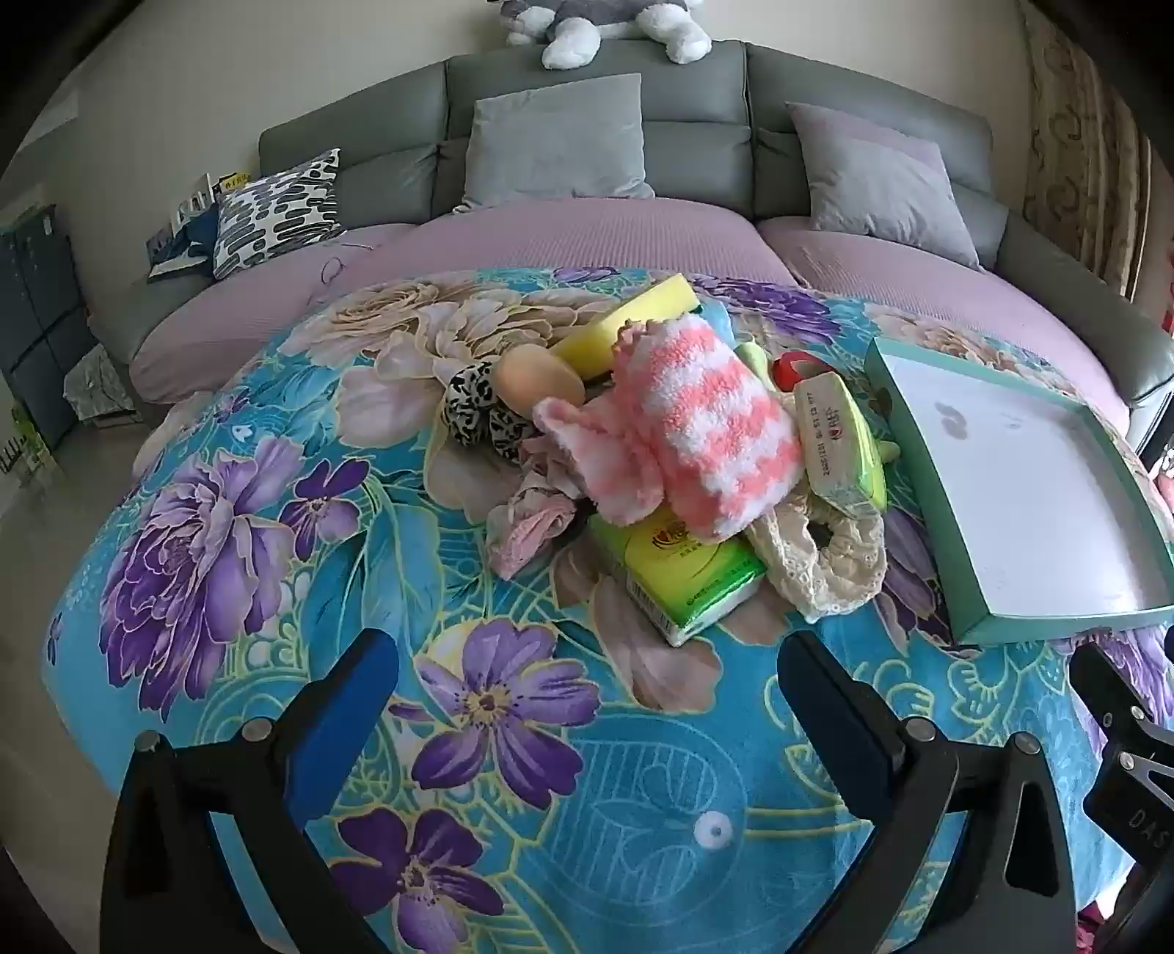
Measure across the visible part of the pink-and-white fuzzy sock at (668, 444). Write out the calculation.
Actual size ≈ 7.8 cm
Endpoints: (596, 506), (752, 373)
Size in pixels = √((752 − 596)² + (506 − 373)²) = 205 px
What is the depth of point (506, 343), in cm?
32.9
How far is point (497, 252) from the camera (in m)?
0.530
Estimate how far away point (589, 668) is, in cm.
16.4
